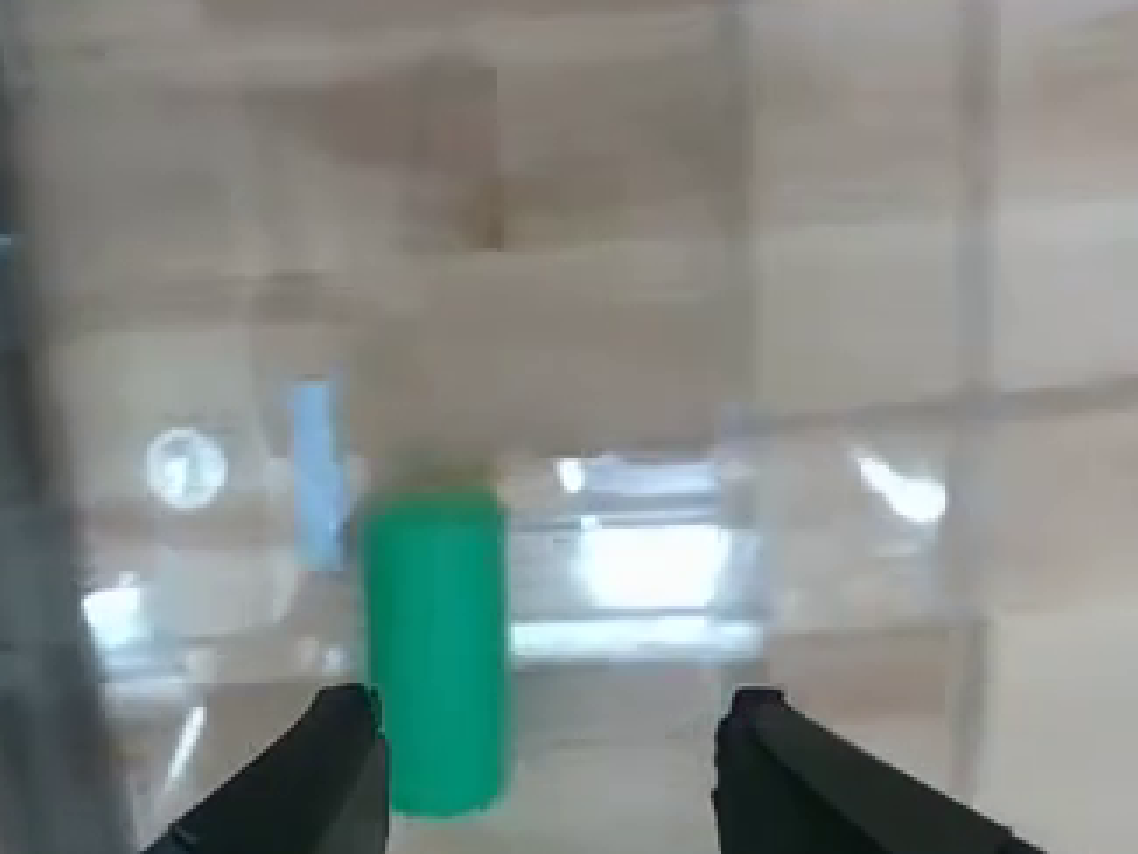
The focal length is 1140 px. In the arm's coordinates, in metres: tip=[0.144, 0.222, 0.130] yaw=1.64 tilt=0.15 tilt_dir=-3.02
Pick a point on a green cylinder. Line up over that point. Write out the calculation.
Green cylinder: at (435, 593)
Going straight down, the gripper lands at: (509, 522)
Gap right in the image ≈ -0.015 m
Gap up in the image ≈ -0.011 m
Image right, in the arm's axes = (cos(yaw), sin(yaw)) = (cos(1.64), sin(1.64)) = (-0.069, 0.998)
Image up, in the arm's axes = (-sin(yaw), cos(yaw)) = (-0.998, -0.069)
Move = gap right × image right + gap up × image up = -0.015 × (-0.069, 0.998) + (-0.011) × (-0.998, -0.069) = (0.012, -0.014) m
Goal = tip + move = (0.144, 0.222) + (0.012, -0.014) = (0.156, 0.208) m
Length of the move = √(0.012² + (-0.014)²) = 0.018 m
Lined up before moving (within 0.02 m)? 0.018 < 0.02, so yes
